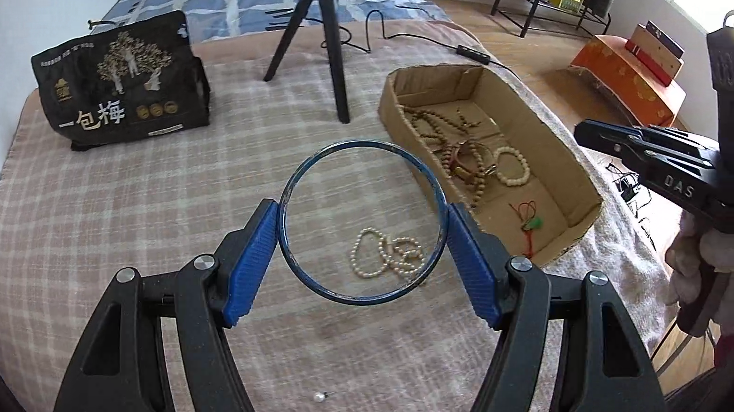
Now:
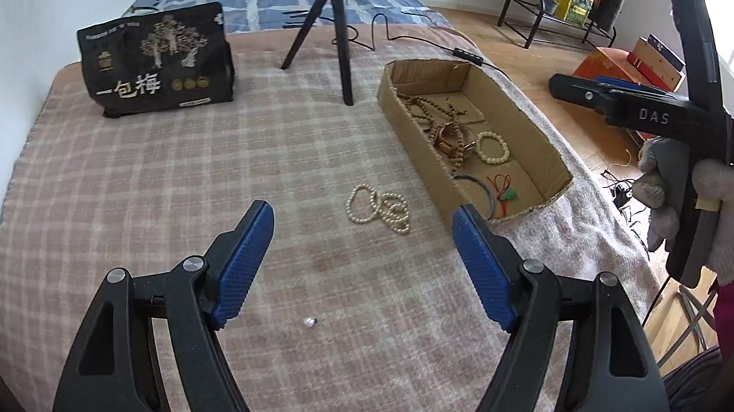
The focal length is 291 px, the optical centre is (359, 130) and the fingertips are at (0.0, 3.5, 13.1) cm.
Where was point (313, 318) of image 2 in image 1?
[322, 391]
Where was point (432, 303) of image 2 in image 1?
[455, 360]
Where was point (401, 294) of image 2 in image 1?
[420, 354]
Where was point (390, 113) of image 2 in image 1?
[396, 133]
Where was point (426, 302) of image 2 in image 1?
[448, 360]
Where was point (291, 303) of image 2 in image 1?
[296, 377]
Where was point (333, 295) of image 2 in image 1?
[343, 365]
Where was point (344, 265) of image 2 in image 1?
[353, 329]
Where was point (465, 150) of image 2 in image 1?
[486, 175]
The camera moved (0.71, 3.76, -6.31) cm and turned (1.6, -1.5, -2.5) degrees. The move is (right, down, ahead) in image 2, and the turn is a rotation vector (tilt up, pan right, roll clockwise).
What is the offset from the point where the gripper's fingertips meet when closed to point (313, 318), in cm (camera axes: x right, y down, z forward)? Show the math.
Same point in image 1: (322, 391)
Lens distortion: too large to triangulate
Depth by eye ≈ 20.7 cm
Right of the camera ≈ -4.0 cm
Down from the camera ≈ 16.0 cm
From the fingertips = (right, down, depth) - fingertips = (-4.0, 16.0, 20.7) - (0.0, 3.5, 13.1) = (-4.0, 12.5, 7.6) cm
Would closing now pinch that exact spot? no
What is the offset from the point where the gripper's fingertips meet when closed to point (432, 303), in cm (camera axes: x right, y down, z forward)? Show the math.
Same point in image 1: (455, 360)
Lens distortion: too large to triangulate
Depth by eye ≈ 22.8 cm
Right of the camera ≈ 6.7 cm
Down from the camera ≈ 16.0 cm
From the fingertips = (right, down, depth) - fingertips = (6.7, 16.0, 22.8) - (0.0, 3.5, 13.1) = (6.7, 12.5, 9.7) cm
Would closing now pinch that exact spot? no
